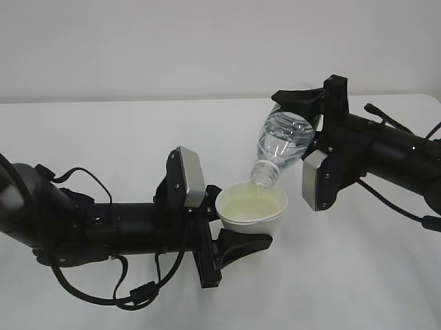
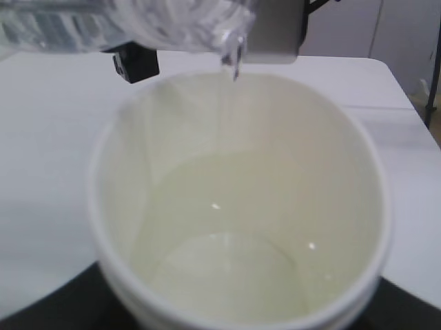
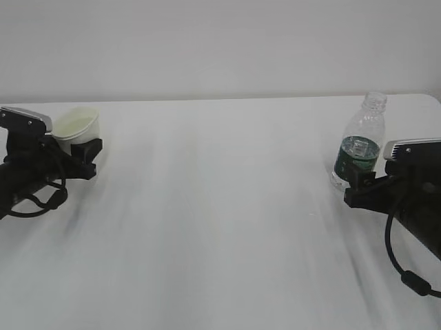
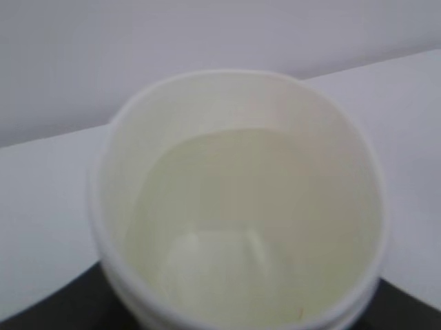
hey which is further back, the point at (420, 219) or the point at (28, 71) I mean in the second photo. That would be the point at (28, 71).
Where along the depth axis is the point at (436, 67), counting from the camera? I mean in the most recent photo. It's 38.1cm away.
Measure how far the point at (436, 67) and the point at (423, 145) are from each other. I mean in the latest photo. It comes to 16.8cm.
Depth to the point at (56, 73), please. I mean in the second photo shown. 49.8cm from the camera.
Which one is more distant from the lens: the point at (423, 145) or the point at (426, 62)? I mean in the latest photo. Probably the point at (426, 62).
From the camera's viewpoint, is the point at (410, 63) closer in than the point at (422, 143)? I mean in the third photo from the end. no
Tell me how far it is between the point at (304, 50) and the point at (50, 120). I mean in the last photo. 26.9cm or so.
